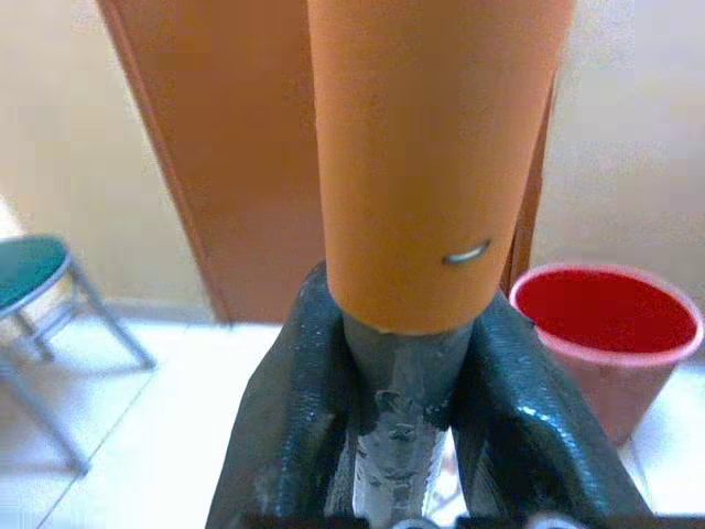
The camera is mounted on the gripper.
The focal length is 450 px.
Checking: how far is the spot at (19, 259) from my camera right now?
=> 0.957 meters
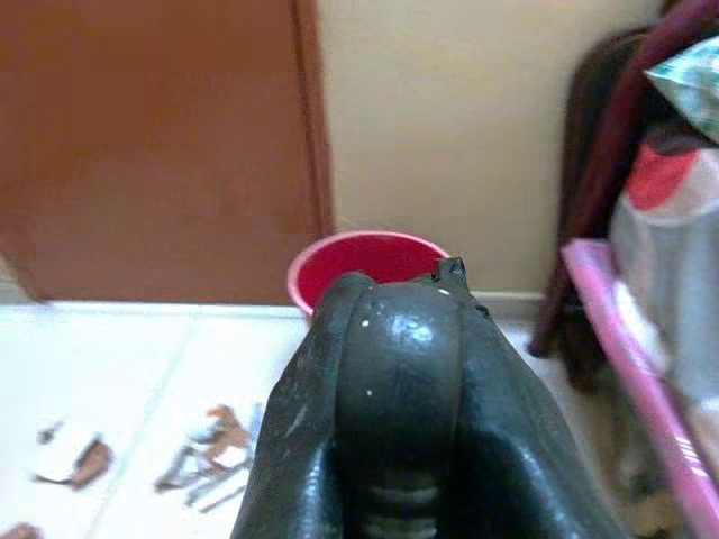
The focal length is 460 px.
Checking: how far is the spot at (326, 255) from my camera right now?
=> 0.924 meters
